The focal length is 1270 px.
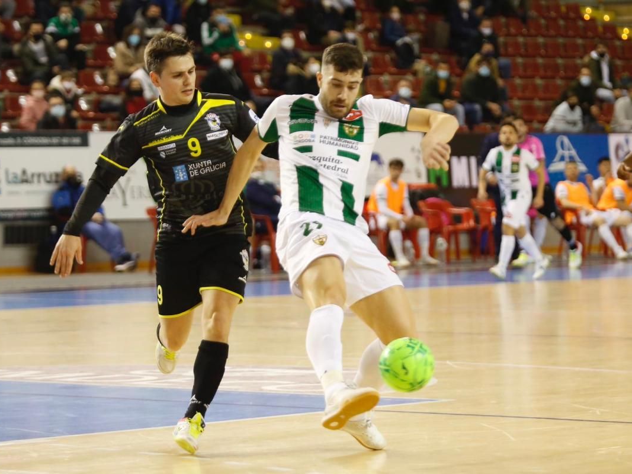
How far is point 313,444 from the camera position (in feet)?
20.5

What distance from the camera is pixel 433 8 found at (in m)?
31.6

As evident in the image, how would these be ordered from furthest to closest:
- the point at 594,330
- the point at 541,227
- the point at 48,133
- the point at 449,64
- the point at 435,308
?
the point at 449,64 → the point at 541,227 → the point at 48,133 → the point at 435,308 → the point at 594,330

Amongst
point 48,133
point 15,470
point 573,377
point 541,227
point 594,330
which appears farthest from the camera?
point 541,227

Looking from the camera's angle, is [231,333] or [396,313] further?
[231,333]

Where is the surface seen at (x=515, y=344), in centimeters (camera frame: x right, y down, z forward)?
(167, 90, 1066)

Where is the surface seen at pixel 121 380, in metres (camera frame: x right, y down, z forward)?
(-1.37, 1.01, 8.89)

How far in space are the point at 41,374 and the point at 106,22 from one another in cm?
1706

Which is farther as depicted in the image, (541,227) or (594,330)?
(541,227)

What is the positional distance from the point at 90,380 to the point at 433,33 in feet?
74.3

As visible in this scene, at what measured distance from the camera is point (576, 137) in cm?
2705

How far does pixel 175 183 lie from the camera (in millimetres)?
7061

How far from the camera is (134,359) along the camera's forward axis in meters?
10.1

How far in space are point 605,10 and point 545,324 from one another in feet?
89.3

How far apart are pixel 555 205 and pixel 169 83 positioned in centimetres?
1625

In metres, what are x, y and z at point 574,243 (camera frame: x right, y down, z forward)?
(4.44, 0.11, 21.72)

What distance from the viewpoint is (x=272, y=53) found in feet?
89.8

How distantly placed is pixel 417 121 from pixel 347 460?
1.80 metres

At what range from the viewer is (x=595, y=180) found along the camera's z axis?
26594 mm

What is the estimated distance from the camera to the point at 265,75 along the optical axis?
25.9 meters

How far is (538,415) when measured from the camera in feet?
22.6

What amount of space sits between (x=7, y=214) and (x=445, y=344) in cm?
1203

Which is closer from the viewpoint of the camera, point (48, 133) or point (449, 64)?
point (48, 133)
